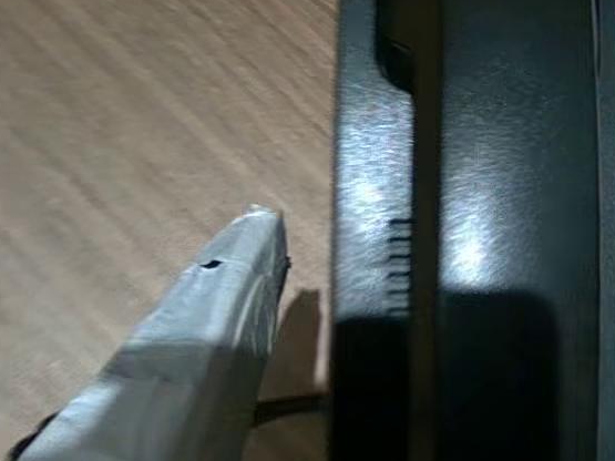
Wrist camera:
**Question:** Between the surface at (91, 62) and the black phone handset at (501, 142), what's the distance?
**Answer:** ~14.2 centimetres

**Question:** Would you say the surface at (0, 147) sits under 60 centimetres away from the camera?
**Answer:** yep

**Question:** The surface at (10, 234) or the black phone handset at (501, 142): which one is nearer the camera?
**Answer:** the black phone handset at (501, 142)

**Question:** Judging from the image, how far is the surface at (0, 147) from the surface at (569, 331)?
**Answer:** ~17.7 centimetres

